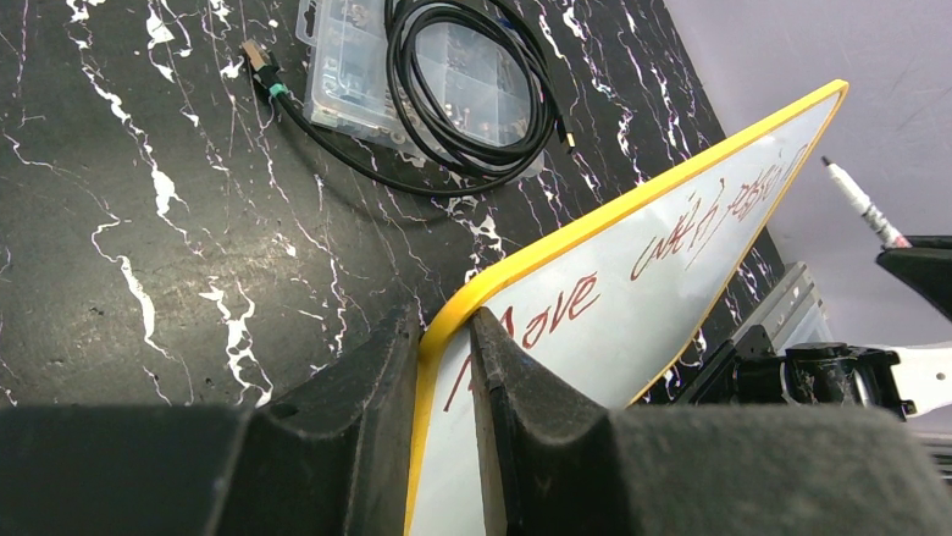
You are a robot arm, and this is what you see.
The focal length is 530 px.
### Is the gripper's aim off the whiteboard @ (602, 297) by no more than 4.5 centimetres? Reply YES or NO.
NO

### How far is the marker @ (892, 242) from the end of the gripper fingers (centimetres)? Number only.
34.0

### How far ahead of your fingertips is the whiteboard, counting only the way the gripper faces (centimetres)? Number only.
4.3

